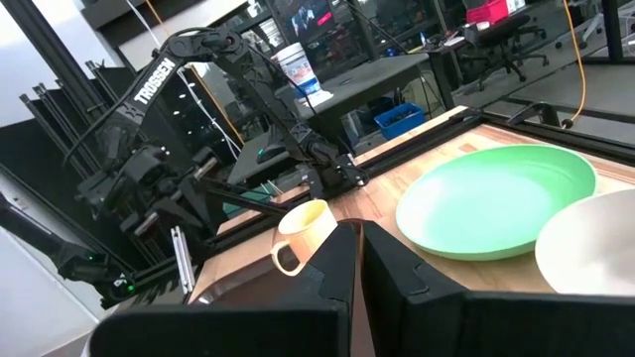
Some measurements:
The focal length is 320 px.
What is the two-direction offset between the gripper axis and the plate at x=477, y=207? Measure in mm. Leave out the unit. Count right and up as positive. +214, -150
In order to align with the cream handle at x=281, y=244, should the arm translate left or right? left
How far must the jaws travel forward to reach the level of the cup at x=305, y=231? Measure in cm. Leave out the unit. 31.5
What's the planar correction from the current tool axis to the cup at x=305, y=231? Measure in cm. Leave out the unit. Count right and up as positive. -3.9, -18.1
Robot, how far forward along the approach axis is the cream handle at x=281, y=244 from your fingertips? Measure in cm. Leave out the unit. 32.5
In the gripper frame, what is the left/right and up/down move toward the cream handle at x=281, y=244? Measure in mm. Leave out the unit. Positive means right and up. -76, -209
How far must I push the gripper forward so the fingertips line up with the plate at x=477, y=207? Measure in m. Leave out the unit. 0.330
